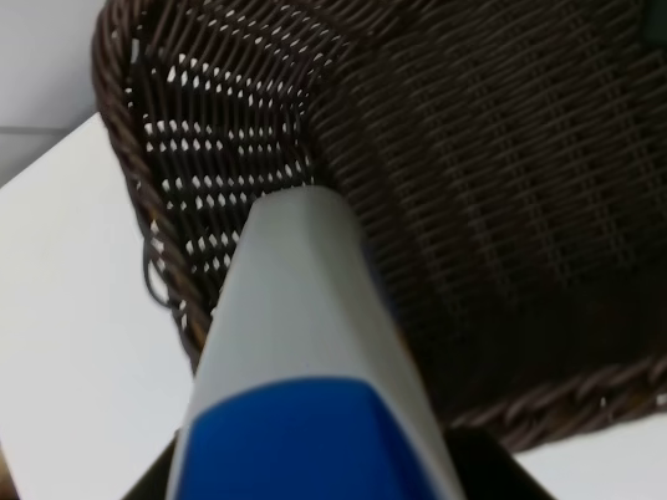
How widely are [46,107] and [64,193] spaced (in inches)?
1.92

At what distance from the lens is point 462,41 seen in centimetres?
30.4

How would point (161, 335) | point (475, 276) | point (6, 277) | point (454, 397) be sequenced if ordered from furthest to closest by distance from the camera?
point (6, 277) > point (161, 335) > point (475, 276) > point (454, 397)

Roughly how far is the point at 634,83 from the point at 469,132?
0.201 ft

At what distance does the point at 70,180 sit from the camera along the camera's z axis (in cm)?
43.0

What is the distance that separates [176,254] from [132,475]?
0.21 meters

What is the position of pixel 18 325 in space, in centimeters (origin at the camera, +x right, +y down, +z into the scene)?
(-19.5, 4.6, 46.4)

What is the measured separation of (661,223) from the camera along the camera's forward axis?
0.28 metres

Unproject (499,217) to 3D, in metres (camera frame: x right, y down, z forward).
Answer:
(0.066, -0.013, 0.303)

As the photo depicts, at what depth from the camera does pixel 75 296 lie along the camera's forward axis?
1.431 ft

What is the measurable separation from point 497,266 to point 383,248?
0.163 feet

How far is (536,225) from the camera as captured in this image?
0.972 feet

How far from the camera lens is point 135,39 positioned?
0.28 metres

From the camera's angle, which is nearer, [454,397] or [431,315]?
[454,397]

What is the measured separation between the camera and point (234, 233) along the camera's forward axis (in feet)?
0.96

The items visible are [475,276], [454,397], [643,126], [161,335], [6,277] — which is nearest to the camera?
[454,397]

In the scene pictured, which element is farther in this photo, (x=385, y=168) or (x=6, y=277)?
(x=6, y=277)

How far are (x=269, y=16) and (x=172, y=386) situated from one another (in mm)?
207

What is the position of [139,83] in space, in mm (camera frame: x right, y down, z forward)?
(-72, -62, 283)

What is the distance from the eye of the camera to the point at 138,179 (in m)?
0.27

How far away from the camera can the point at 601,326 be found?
0.793ft

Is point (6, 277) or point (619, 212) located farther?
point (6, 277)

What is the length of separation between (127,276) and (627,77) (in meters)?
0.27
